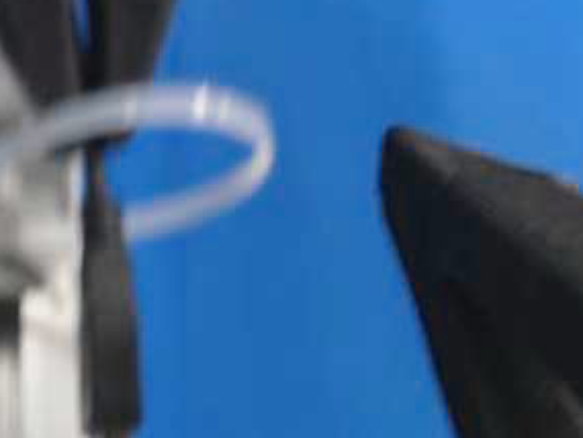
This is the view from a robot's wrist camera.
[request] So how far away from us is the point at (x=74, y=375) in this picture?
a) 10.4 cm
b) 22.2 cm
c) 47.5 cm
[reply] b
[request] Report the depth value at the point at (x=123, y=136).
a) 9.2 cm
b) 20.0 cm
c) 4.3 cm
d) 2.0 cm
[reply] b
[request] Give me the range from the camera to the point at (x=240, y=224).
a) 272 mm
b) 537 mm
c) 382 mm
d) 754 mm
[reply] a
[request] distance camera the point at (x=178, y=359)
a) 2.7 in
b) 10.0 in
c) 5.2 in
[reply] b
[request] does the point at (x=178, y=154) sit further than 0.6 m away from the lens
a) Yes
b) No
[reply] b
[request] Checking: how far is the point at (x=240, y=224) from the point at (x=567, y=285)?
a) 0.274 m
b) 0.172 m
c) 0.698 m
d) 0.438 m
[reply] b
